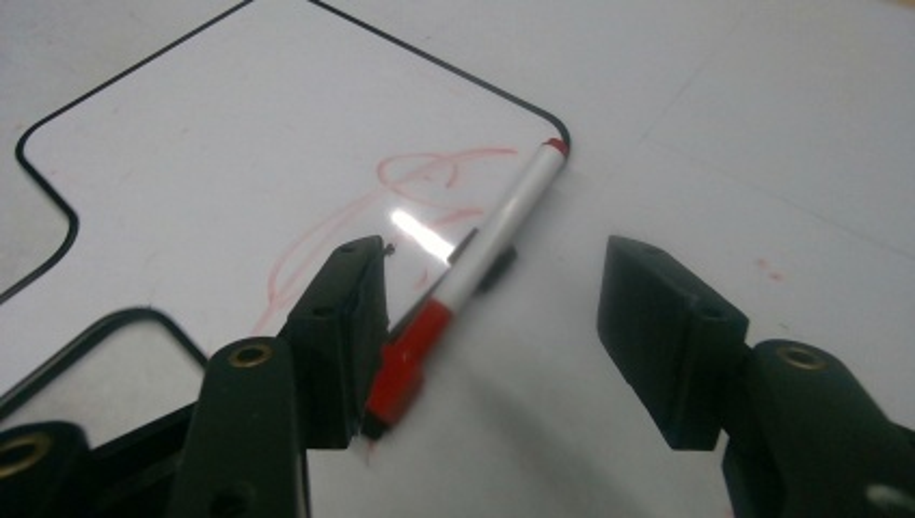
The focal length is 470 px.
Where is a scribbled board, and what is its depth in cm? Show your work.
Location: (290, 134)
Edges: (70, 207), (552, 119)
Span in the image = √((552 - 70)² + (207 - 119)²) = 490 px
Real span ≈ 20.2 cm
Distance from the camera = focal length · real span / span in the image = 470 · 20.2 / 490 = 19.4 cm
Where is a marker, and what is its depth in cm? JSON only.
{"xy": [398, 378], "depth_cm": 13.9}
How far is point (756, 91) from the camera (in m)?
0.207
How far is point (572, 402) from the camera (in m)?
0.143
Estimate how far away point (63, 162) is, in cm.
20.3
